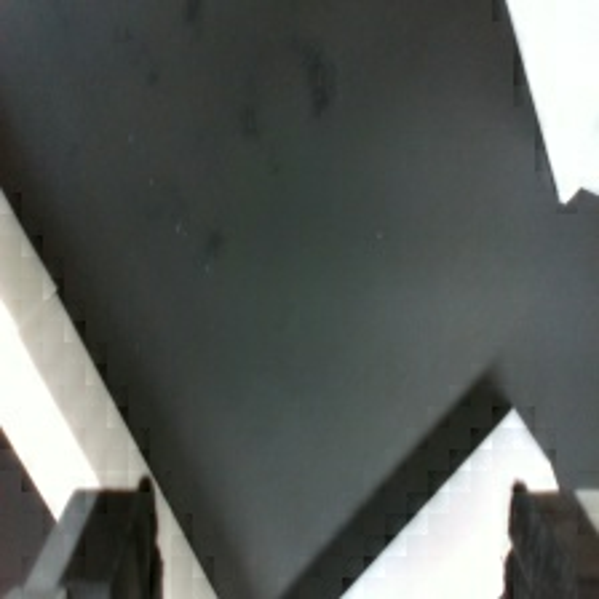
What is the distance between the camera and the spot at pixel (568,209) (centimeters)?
About 19.3 centimeters from the camera.

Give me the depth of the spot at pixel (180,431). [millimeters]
It's roughly 201 millimeters from the lens.

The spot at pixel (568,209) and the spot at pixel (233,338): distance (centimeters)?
Close to 15.6 centimeters.

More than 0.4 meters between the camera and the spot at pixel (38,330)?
no

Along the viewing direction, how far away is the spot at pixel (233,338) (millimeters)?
The camera is 195 millimeters from the spot at pixel (233,338).

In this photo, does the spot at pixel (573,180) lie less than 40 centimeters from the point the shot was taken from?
yes

